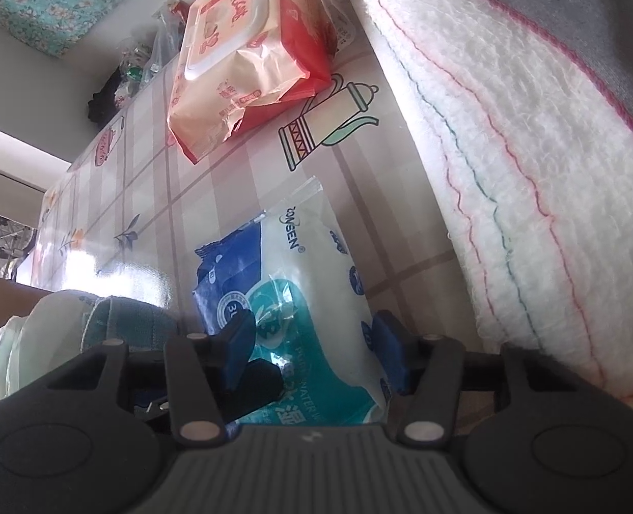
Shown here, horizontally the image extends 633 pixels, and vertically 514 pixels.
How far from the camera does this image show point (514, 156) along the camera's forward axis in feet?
0.331

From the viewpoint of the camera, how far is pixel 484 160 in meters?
0.109

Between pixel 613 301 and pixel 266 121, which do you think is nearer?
pixel 613 301

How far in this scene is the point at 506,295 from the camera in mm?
99

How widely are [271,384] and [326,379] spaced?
1.9 cm

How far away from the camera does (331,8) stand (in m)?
0.209

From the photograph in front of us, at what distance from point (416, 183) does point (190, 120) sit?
0.522 ft

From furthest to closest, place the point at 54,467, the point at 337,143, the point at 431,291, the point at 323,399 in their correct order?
the point at 337,143 → the point at 431,291 → the point at 323,399 → the point at 54,467

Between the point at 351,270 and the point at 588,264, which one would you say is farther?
the point at 351,270

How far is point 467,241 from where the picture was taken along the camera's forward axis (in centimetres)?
12.0

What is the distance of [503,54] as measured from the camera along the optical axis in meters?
0.099

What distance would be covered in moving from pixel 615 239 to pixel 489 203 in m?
0.043

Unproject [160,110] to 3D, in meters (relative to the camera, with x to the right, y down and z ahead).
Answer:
(-0.172, -0.160, 0.374)

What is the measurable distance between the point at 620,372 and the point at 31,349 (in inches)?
12.88

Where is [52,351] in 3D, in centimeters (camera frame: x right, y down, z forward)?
(-19.7, 7.4, 23.0)

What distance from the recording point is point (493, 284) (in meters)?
0.105

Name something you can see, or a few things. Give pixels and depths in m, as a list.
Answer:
- white blanket (536, 148): 0.095 m

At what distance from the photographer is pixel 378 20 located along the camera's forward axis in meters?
0.144
